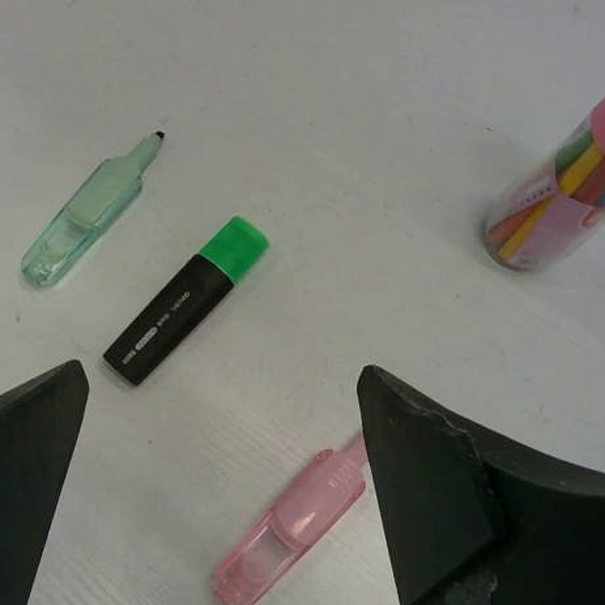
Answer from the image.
how far ahead of the gripper tips is the thin yellow pen near x=586, y=163 along its axis
Answer:
116 millimetres
Please say distance from gripper finger tip until the pale green marker near x=113, y=186.
Answer:
177 millimetres
If the gripper were to line up with the thin yellow pen near x=586, y=163, would it shift left or right?
Answer:
Right
Is the green-capped black marker near x=208, y=277 further left than the gripper is?
Answer:
Yes
If I'm looking through this camera, how far away is the green-capped black marker near x=208, y=277?
Answer:
266 millimetres
